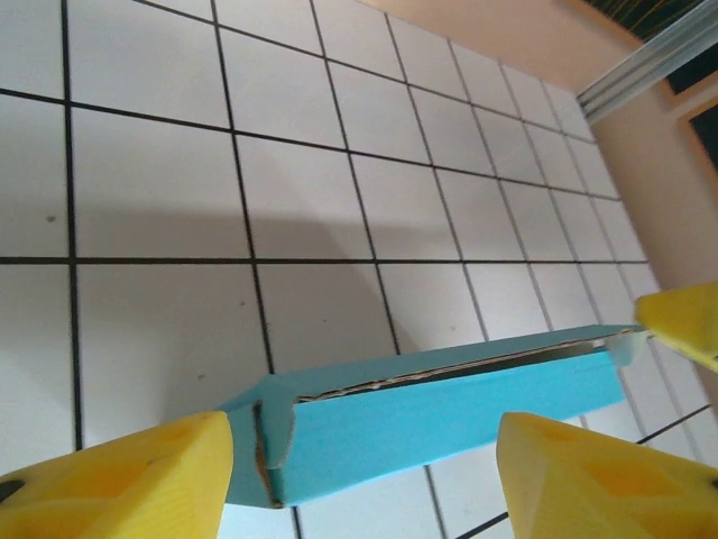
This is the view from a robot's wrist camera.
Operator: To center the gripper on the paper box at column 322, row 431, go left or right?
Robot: left
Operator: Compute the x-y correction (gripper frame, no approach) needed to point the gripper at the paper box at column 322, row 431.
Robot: left 1.2 centimetres / down 3.4 centimetres
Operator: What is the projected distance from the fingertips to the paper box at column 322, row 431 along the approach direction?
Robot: 3.3 centimetres
